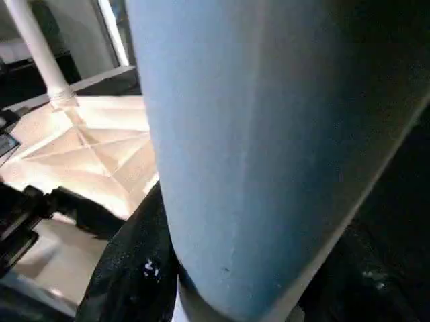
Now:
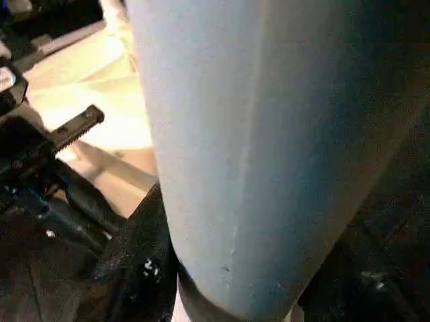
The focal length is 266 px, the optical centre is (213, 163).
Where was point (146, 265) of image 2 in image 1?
on the gripper
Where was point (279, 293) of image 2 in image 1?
on the gripper
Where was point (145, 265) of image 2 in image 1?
on the gripper
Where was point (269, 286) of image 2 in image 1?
on the gripper
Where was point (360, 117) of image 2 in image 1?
on the gripper
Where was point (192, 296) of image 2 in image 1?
on the gripper
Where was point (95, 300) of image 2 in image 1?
on the gripper
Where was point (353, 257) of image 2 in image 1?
on the gripper
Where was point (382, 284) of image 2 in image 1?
on the gripper
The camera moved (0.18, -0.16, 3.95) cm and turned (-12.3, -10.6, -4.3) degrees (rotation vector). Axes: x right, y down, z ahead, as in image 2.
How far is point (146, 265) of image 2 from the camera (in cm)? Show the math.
In image 1: it moves with the camera, so can't triangulate
Depth by eye ≈ 7.2 cm
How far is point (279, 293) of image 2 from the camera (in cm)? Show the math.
In image 1: it moves with the camera, so can't triangulate
Depth by eye ≈ 7.3 cm
